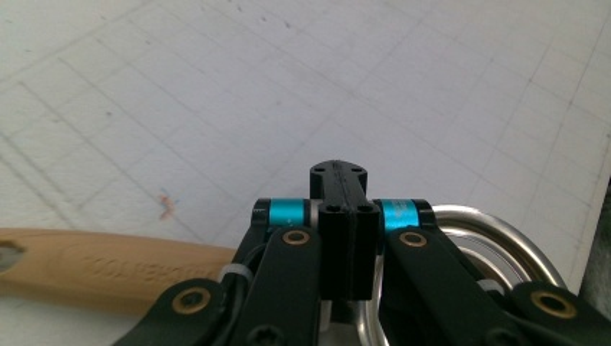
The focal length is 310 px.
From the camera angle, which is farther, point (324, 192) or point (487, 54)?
point (487, 54)

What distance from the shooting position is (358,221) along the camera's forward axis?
0.07m

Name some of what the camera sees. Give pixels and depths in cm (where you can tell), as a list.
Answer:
- bowl [497, 245]
- handle [94, 267]: 9.7 cm

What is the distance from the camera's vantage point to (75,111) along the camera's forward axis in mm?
137

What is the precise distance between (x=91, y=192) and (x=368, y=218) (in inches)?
4.29

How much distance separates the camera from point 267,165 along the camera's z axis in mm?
134

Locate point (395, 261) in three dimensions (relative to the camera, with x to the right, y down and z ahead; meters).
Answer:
(0.018, 0.018, 0.064)

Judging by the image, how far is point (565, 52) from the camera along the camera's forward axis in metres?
0.19

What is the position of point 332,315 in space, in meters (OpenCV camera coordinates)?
(0.008, 0.041, 0.089)

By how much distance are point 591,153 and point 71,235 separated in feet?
0.76

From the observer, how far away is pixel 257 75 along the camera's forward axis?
0.519 feet

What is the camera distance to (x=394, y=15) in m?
0.19

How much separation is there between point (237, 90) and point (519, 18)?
19.4 cm

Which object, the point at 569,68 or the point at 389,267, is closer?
the point at 389,267

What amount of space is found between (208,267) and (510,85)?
183 millimetres

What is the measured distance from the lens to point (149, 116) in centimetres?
14.0

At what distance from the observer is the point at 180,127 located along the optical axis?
13.9 cm

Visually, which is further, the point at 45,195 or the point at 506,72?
the point at 506,72
